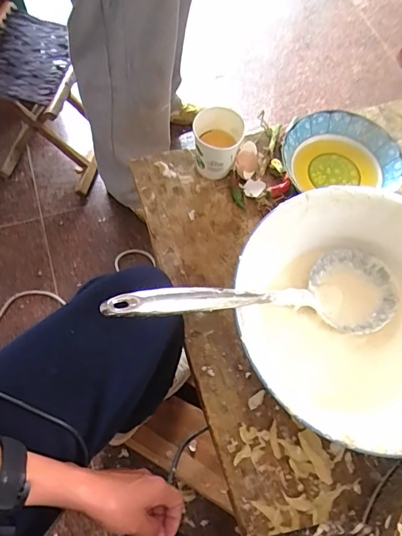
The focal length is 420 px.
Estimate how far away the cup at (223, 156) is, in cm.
60.2
